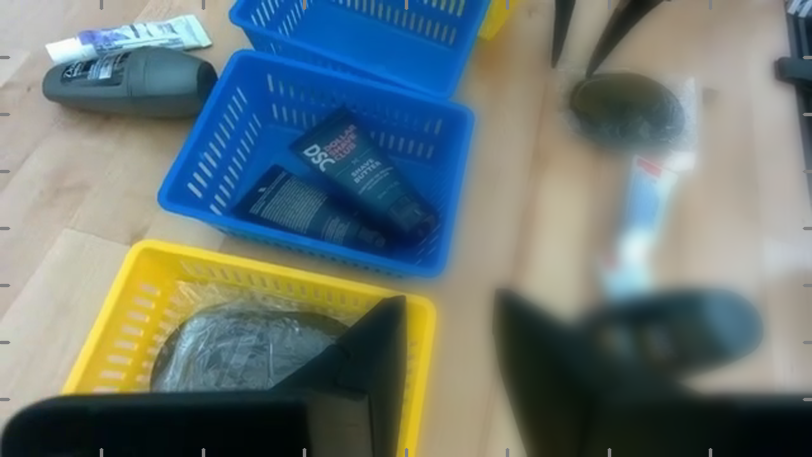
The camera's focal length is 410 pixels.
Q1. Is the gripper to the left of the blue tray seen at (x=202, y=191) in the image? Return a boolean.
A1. false

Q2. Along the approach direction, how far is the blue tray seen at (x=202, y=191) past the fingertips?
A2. 13.0 cm

